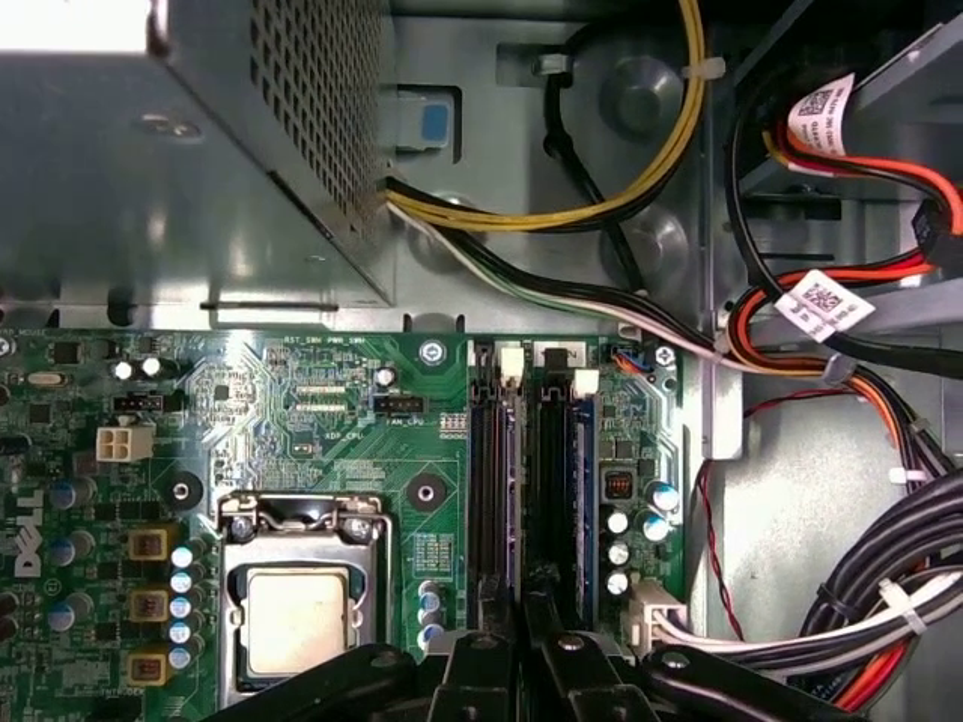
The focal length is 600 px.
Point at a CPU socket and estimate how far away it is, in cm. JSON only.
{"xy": [306, 557], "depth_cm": 17.8}
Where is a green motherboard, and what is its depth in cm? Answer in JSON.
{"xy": [152, 447], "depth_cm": 18.2}
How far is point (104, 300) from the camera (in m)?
0.180
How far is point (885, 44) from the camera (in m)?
0.124
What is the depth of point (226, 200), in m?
0.082
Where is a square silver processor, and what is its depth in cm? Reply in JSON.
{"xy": [295, 605], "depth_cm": 17.6}
